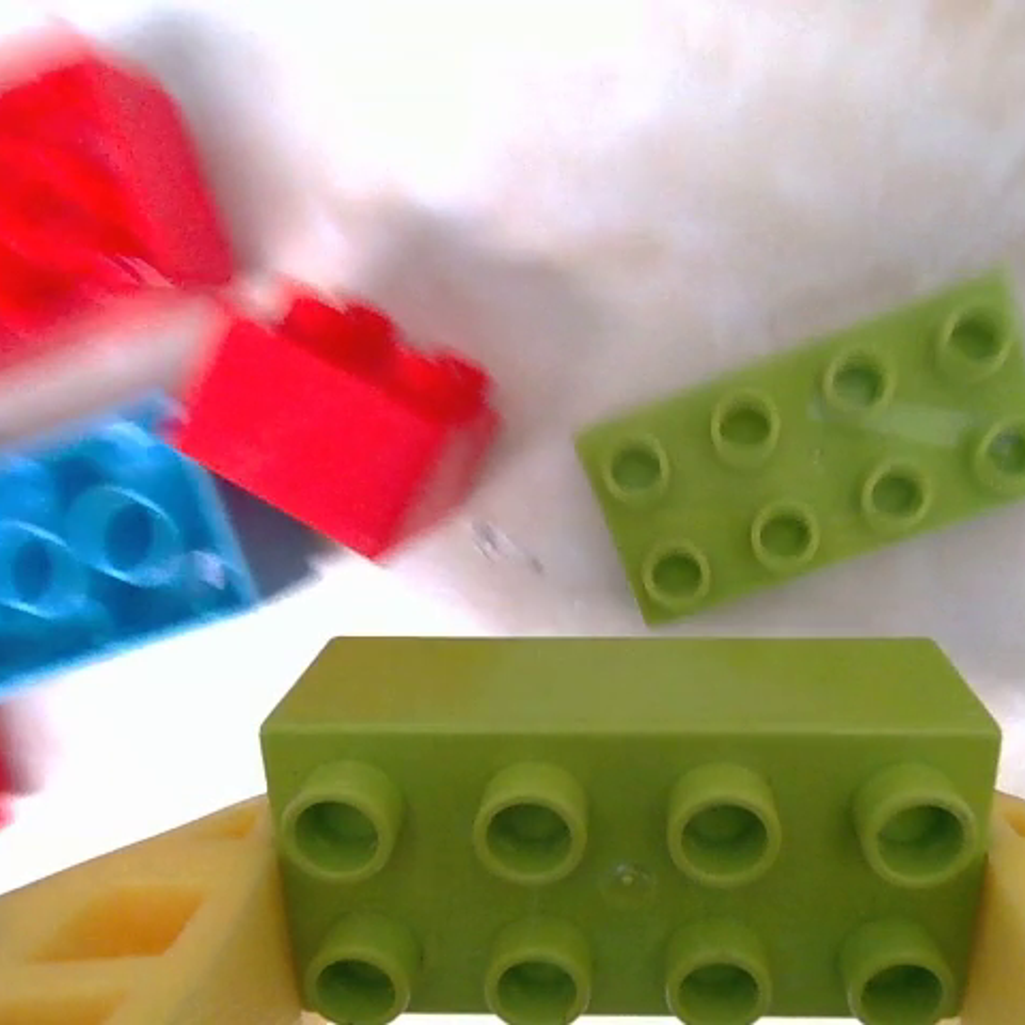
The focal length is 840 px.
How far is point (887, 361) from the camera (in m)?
0.114
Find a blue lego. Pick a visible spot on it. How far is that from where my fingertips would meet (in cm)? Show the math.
Where the fingertips would meet: pixel (631, 839), depth ≈ 9.3 cm
Blue lego: pixel (92, 545), depth ≈ 11.7 cm
Ahead = object depth − fingertip depth = 11.7 − 9.3 = 2.4 cm
Right of the fingertips ≈ -7.6 cm
Down from the fingertips ≈ -3.2 cm
Distance = √(ahead² + right² + down²) = √(2.4² + (-7.6)² + (-3.2)²) = 8.6 cm
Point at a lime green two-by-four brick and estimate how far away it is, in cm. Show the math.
Pixel: (699, 831)
Opposite edges: (278, 831), (985, 831)
Size in the image = 985 − 278 = 707 px
Physical size ≈ 6.1 cm
Distance = focal length × physical size / size in the image = 840 × 6.1 / 707 = 7.2 cm
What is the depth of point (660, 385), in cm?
12.8
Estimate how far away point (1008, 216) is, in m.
0.119
